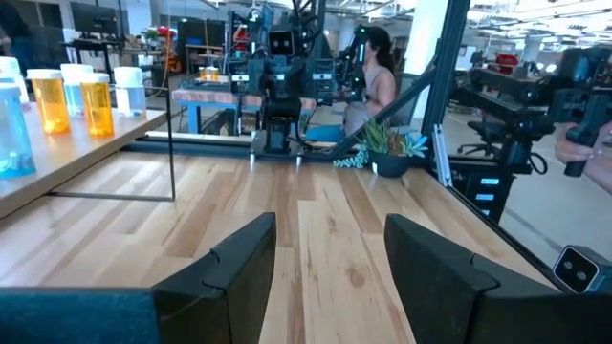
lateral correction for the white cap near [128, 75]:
Left 9.5 in.
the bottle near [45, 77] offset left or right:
Left 10.4 in.
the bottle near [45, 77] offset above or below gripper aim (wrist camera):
Up 1.7 in.
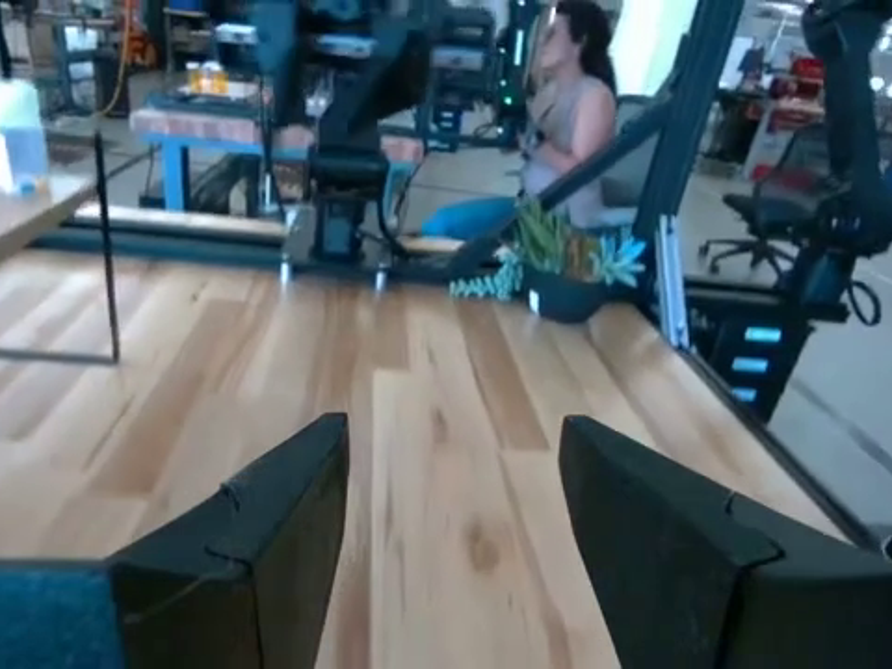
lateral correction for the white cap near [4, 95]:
Left 9.8 in.
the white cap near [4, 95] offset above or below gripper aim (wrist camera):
Up 2.8 in.
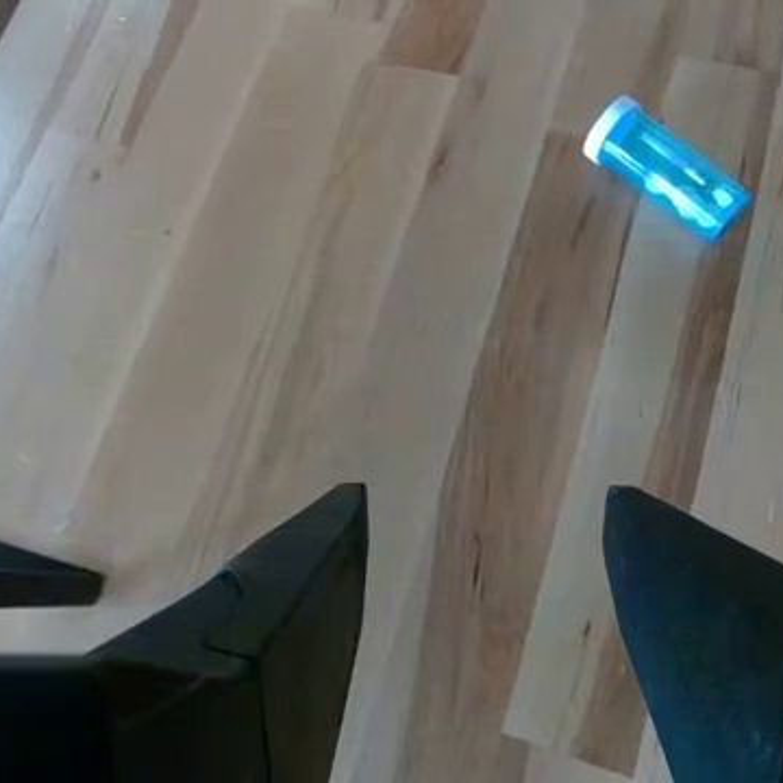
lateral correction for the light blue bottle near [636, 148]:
Right 2.6 in.
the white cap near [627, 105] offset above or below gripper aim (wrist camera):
Up 2.7 in.
